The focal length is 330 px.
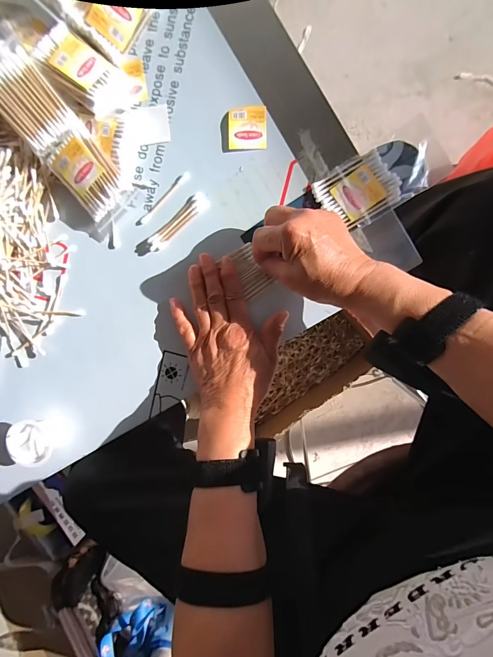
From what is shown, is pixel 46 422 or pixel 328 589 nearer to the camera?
pixel 328 589

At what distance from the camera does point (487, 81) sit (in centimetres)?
72.9

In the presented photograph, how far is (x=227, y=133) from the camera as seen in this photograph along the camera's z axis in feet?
1.152

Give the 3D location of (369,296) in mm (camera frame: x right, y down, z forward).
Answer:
(101, -26, 272)

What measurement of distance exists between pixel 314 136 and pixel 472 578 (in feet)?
1.225

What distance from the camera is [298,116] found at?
34.5 cm

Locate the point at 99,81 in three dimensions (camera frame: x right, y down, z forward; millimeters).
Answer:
(-150, -252, 338)

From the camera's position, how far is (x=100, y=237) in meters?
0.374

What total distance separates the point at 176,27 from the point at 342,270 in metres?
0.321

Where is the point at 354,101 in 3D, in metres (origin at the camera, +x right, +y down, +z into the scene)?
(0.252, -0.533, 0.776)

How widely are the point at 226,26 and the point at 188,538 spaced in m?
0.499

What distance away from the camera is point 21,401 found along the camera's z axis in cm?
40.8

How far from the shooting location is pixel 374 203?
0.338 meters

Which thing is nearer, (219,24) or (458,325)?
(458,325)

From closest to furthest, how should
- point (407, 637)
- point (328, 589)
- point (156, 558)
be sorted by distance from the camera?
point (407, 637), point (328, 589), point (156, 558)

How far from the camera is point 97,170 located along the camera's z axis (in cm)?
34.2

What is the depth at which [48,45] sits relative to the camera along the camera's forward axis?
32.6cm

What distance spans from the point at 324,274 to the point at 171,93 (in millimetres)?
267

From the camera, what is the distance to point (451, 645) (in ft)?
0.497

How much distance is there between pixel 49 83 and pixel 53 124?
0.037 meters

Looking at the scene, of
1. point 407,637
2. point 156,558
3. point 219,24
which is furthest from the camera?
point 156,558

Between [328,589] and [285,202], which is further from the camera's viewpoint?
[285,202]

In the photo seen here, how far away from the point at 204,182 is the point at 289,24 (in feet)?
2.313
